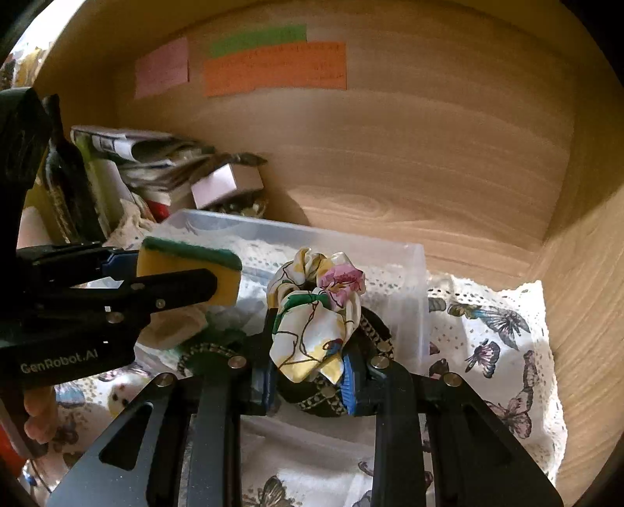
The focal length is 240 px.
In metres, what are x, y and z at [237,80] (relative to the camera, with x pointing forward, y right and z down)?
(0.254, -0.094, -0.243)

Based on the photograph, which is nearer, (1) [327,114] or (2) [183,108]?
(1) [327,114]

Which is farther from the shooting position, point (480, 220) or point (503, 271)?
point (503, 271)

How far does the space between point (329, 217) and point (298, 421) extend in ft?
0.878

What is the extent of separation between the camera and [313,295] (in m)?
0.100

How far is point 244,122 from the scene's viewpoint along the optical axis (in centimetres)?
29.1

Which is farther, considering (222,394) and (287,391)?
(287,391)

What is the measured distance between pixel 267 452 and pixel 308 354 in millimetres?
107

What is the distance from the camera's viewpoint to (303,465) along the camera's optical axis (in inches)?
4.58

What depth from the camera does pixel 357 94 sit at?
0.229 meters

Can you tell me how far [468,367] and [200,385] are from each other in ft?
0.705

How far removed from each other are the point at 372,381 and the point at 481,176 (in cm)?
28.9

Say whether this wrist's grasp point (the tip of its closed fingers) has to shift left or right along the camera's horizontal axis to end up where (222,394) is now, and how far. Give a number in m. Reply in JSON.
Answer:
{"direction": "left", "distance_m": 0.027}

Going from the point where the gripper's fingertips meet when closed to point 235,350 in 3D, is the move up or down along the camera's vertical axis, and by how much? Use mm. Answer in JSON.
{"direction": "down", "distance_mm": 30}

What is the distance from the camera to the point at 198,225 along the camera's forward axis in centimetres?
26.1

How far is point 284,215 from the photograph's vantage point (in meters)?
0.362

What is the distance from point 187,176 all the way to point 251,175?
89mm

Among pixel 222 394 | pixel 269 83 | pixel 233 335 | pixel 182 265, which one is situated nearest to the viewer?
pixel 222 394

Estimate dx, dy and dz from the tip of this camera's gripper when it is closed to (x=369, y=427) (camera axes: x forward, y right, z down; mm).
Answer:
(8, 44, 84)

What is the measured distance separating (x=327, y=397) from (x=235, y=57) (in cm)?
38.9

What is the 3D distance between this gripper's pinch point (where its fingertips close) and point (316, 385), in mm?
47

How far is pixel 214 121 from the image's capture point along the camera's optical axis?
0.301m

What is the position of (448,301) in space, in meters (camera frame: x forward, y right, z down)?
(0.219, 0.149, 0.045)

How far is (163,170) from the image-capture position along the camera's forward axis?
0.245 m

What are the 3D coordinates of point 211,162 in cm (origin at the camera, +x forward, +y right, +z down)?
(27.3, -12.1, -12.3)

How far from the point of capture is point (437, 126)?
21.9 cm

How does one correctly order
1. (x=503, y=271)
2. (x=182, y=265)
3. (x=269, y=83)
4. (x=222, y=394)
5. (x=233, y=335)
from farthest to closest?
(x=503, y=271), (x=269, y=83), (x=233, y=335), (x=182, y=265), (x=222, y=394)
